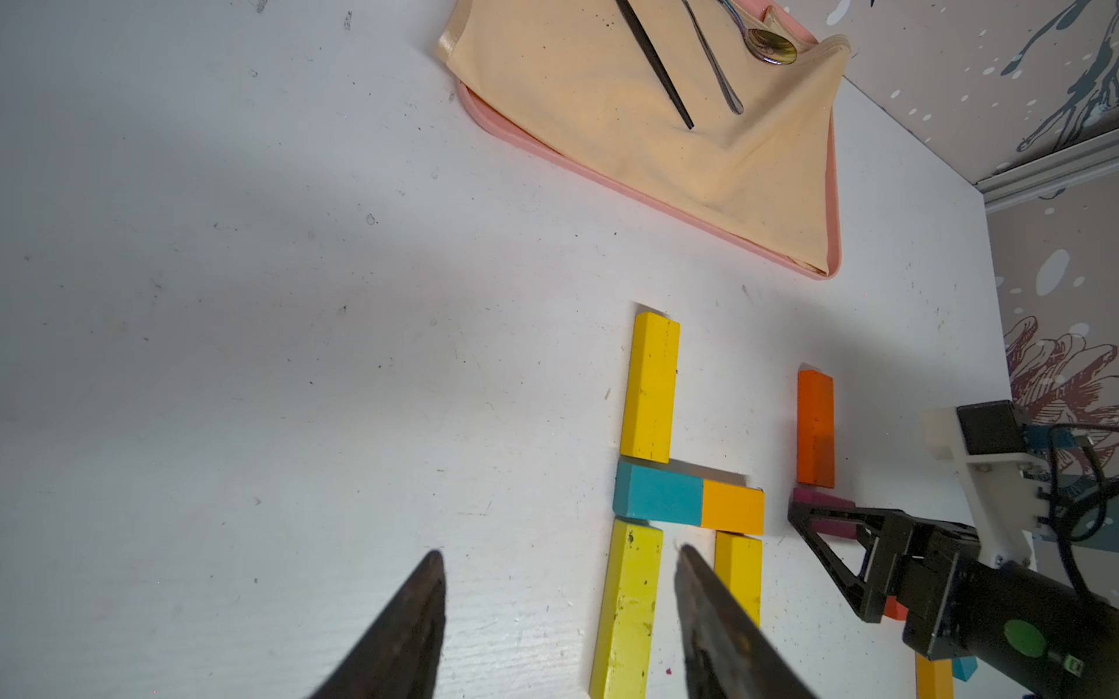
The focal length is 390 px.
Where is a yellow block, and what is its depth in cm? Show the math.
Pixel: (619, 673)
Endpoints: (601, 608), (654, 615)
Size in pixels = sqrt((654 - 601)**2 + (615 - 608)**2) = 53 px
Physical size ~ 3.2 cm
Depth = focal length * physical size / size in pixels = 390 * 3.2 / 53 = 23.5 cm
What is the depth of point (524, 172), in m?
0.254
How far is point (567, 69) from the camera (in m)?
0.276
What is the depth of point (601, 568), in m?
0.235
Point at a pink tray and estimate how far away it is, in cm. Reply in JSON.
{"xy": [479, 110], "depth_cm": 23.5}
